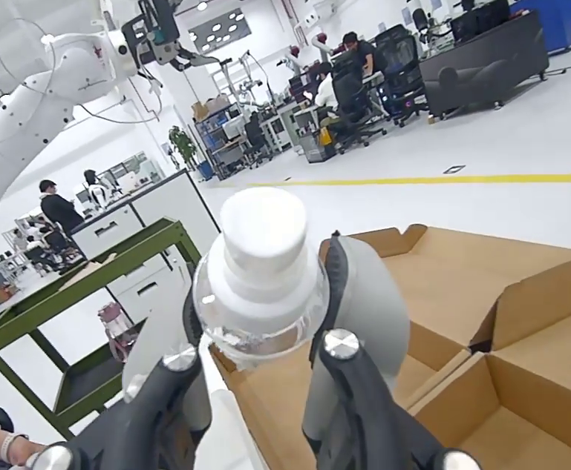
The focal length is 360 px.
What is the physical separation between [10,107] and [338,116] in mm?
4637

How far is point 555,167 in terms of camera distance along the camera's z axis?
1974 millimetres

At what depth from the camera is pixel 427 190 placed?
2.50m

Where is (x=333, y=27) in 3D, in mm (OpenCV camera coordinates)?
(892, -4157, 7429)

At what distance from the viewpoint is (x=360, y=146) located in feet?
15.70

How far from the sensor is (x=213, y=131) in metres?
6.44

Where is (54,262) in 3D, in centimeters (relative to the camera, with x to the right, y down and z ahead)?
(-350.9, 40.6, 509.2)

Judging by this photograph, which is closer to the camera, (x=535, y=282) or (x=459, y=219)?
(x=535, y=282)

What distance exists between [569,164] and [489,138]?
1006 millimetres

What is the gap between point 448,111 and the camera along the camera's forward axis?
13.037 feet

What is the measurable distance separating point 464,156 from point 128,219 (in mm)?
2417

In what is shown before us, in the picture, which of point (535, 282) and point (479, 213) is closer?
point (535, 282)

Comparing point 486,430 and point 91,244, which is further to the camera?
point 91,244

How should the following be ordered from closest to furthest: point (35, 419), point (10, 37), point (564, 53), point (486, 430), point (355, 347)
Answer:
point (355, 347) < point (486, 430) < point (35, 419) < point (564, 53) < point (10, 37)

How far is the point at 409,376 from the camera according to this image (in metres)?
0.40

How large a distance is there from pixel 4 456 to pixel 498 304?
0.92 meters

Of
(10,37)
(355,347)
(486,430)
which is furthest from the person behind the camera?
(10,37)

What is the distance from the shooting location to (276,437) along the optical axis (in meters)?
0.41

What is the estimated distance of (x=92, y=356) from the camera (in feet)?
4.22

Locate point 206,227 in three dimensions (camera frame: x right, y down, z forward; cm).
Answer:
(-49.4, -3.6, 209.5)

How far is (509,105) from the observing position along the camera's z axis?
3.46 metres

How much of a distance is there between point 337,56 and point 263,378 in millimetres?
5002

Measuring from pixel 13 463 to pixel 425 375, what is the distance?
0.81 meters
